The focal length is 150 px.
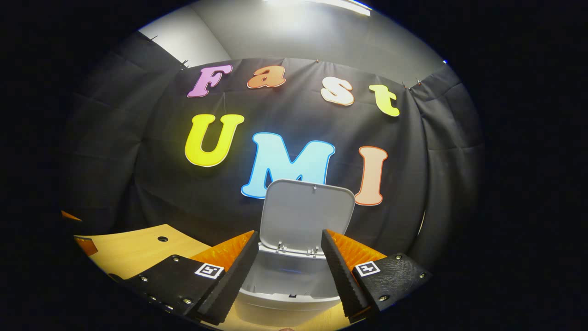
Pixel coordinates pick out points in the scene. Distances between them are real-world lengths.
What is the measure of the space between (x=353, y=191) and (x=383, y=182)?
0.555 ft

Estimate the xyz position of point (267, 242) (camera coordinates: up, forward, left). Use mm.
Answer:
(-200, 304, 58)

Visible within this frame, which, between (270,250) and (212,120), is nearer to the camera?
(270,250)

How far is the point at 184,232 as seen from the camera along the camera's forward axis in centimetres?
52.1

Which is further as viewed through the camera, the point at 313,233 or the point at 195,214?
the point at 195,214

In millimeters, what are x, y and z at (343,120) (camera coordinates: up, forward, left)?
(251, 605, -240)

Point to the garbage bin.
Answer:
(286, 280)

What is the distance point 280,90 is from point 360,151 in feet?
1.672

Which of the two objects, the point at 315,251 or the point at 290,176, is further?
the point at 290,176

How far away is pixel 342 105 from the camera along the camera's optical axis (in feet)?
2.024

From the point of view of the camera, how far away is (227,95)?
60.9 centimetres

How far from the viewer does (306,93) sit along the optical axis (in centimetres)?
62.9

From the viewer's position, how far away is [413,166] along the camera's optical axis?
1.813 feet

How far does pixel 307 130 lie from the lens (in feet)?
1.967

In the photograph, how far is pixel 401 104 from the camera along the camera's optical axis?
0.615 metres

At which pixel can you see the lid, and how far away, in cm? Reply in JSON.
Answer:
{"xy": [305, 216], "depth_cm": 30.0}

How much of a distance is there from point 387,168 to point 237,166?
67.4 cm

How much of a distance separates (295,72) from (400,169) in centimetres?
81.1

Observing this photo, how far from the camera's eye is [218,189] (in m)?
0.553
